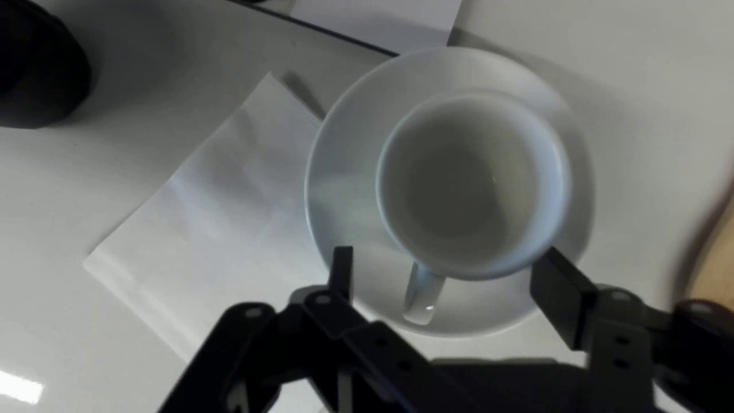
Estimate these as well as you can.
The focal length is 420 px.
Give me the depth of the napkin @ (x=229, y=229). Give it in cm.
18.2 cm

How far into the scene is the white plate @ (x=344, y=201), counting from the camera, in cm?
16.9 cm

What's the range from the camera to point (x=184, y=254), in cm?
18.1 cm

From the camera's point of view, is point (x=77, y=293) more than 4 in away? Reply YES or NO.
YES

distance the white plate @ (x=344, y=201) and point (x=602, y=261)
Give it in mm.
118 mm

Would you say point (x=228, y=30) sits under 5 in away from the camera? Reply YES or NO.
NO

